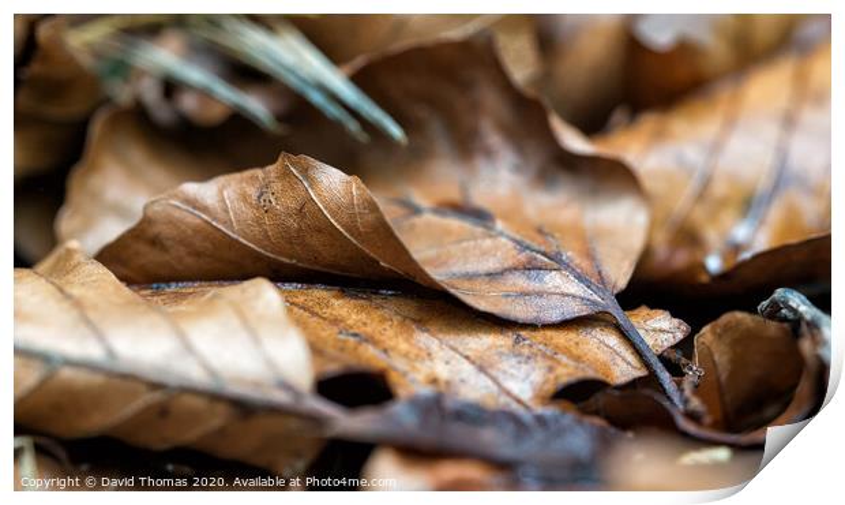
Prompt: In terms of distance to the camera, which is greater: the overlapping leaf at (455, 345) or the decayed leaf at (425, 205)?
Options: the decayed leaf | the overlapping leaf
Response: the decayed leaf

Prompt: How far from the camera would you say the leaf stem at (648, 356) is?
Options: 5 centimeters | 10 centimeters | 1 centimeter | 2 centimeters
Response: 10 centimeters

